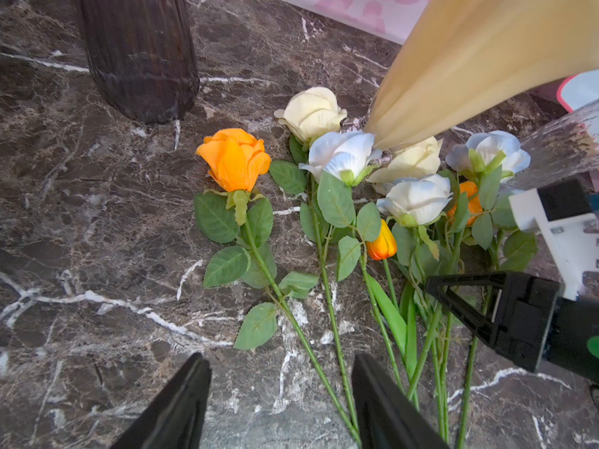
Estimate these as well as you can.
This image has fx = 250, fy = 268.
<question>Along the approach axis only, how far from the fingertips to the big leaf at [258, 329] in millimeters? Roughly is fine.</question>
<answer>121 millimeters</answer>
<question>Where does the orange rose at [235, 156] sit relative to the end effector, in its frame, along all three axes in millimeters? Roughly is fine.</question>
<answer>Left by 44 millimeters, up by 33 millimeters, forward by 182 millimeters</answer>
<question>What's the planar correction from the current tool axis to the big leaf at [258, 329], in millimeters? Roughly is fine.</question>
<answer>Left by 23 millimeters, down by 118 millimeters</answer>
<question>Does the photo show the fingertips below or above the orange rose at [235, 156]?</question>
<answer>Below</answer>
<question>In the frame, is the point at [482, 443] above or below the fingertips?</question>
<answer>Below</answer>
